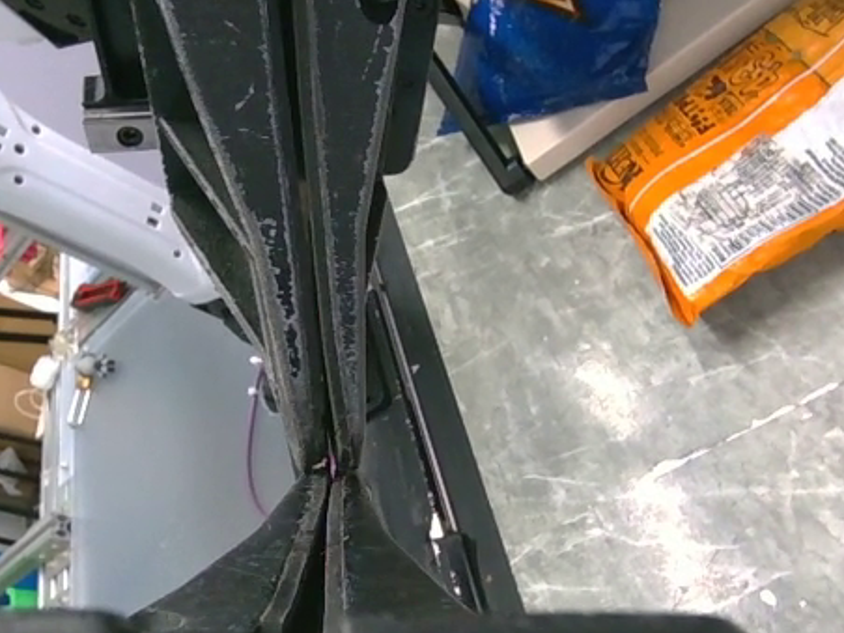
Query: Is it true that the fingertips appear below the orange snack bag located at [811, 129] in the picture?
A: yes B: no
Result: A
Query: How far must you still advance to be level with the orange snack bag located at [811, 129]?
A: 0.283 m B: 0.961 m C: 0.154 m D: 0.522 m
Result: A
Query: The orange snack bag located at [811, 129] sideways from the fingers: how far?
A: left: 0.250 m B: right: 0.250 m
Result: B
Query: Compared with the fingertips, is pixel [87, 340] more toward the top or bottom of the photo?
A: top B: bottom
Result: A
